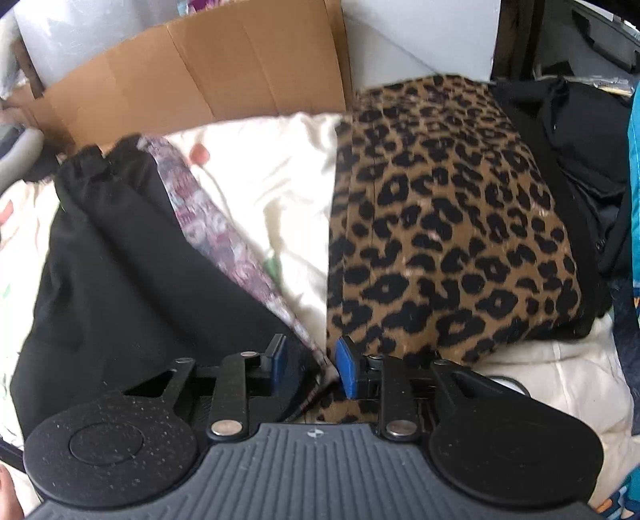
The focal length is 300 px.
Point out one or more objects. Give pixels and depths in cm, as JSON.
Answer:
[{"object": "floral strip", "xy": [216, 224], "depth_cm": 28.4}, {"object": "folded leopard-print garment", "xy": [440, 220], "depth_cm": 19.2}, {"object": "black garment", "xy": [120, 260], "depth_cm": 28.8}]

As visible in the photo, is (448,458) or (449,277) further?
(449,277)

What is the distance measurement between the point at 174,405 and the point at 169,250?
0.861 feet

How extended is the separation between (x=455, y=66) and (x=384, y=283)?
0.317m

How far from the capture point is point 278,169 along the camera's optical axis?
328 millimetres

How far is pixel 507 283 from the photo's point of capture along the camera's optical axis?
0.579ft

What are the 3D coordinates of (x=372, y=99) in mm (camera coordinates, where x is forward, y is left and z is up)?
(290, -59, 193)

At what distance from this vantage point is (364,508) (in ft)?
0.120

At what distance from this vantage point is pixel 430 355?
0.174m

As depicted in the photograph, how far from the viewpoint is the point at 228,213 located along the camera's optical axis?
303 millimetres

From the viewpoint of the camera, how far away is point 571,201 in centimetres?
20.8

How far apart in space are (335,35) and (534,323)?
0.368 m

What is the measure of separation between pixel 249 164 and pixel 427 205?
0.779 feet

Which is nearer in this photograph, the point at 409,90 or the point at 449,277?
the point at 449,277

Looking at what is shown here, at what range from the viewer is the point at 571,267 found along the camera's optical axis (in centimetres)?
17.1

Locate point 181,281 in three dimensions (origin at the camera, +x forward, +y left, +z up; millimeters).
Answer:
(261, 132, -9)

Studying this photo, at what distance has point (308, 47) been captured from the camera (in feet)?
0.964

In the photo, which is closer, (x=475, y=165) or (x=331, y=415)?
(x=331, y=415)
